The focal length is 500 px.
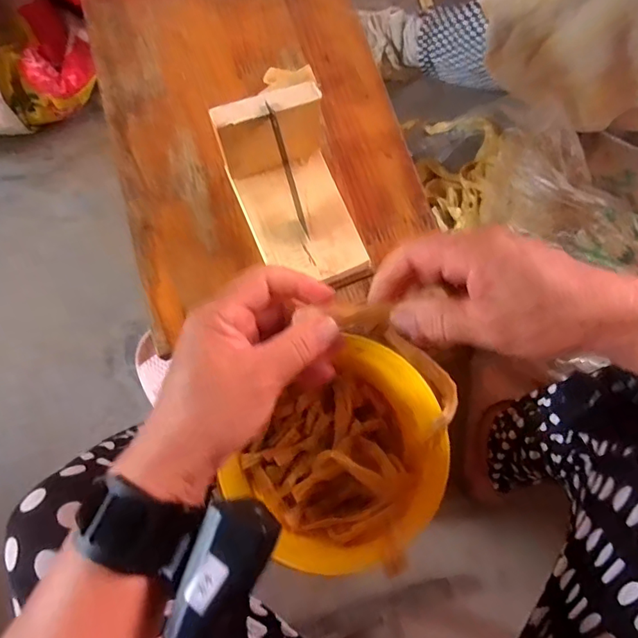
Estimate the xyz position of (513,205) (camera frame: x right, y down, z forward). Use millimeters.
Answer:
(277, -162, 713)

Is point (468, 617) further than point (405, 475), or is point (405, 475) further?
point (468, 617)

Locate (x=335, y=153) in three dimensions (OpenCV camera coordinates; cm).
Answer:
(1.4, -14.0, 42.0)

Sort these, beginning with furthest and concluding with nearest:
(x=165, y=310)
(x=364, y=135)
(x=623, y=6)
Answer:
(x=623, y=6)
(x=364, y=135)
(x=165, y=310)

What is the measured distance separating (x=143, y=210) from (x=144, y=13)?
0.192 meters

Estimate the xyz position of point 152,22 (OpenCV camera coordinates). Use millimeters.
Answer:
(-148, -264, 445)

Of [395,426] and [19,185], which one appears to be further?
[19,185]

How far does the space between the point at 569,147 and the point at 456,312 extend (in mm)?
550

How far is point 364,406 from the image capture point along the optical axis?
736mm

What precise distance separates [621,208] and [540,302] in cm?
51.8

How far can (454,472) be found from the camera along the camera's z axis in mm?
785

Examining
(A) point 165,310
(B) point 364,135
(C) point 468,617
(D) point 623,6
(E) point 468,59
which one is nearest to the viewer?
(A) point 165,310

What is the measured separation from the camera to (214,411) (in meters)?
0.242

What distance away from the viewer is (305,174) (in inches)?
15.76

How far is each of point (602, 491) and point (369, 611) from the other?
432 millimetres

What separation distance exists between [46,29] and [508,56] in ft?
2.416

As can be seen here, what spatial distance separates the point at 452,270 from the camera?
0.260m

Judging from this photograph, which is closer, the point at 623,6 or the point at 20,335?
the point at 623,6

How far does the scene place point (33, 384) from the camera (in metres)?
0.824

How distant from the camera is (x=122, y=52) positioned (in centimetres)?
43.9

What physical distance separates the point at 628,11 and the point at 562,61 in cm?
7.9

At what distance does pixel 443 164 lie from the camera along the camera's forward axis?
895mm

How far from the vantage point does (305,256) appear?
0.383m
